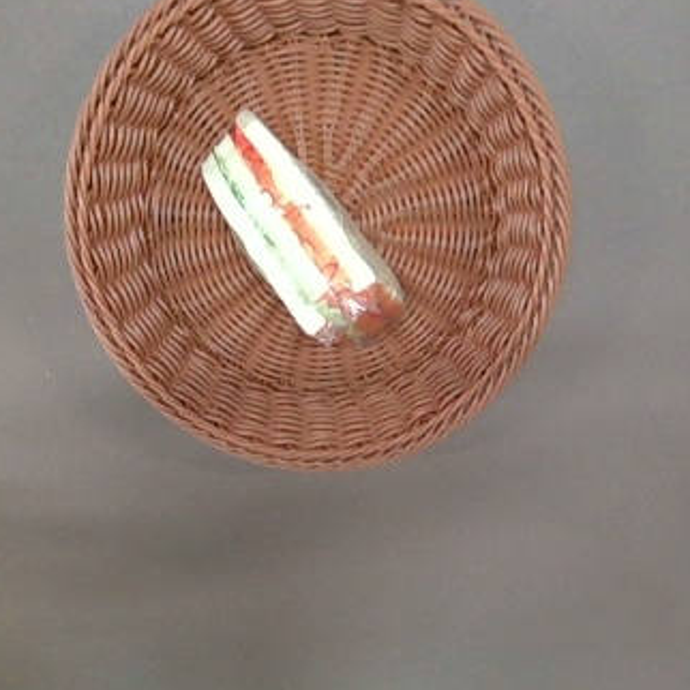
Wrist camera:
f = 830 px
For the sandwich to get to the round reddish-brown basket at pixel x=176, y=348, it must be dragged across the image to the left.
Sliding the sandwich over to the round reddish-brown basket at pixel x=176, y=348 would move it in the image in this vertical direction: down.
